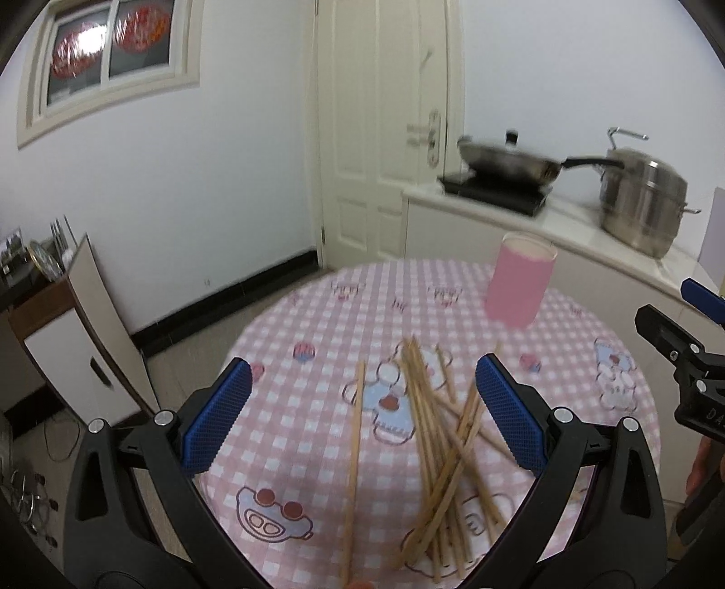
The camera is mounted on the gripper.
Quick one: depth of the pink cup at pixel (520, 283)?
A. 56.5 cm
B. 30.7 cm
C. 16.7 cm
B
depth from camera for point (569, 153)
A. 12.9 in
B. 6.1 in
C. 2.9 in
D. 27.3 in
D
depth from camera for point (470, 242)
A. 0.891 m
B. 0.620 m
B
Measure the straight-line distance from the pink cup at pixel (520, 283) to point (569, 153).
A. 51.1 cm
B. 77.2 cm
B
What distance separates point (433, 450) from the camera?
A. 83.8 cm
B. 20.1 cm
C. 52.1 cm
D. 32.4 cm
B
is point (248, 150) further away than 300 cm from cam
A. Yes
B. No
B
